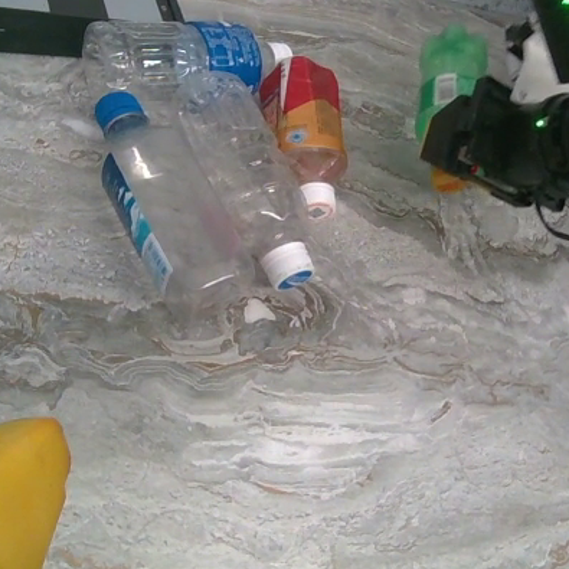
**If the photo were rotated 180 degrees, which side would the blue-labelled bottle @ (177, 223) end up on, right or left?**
Right.

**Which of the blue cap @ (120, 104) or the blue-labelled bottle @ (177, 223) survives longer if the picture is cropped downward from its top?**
The blue-labelled bottle.

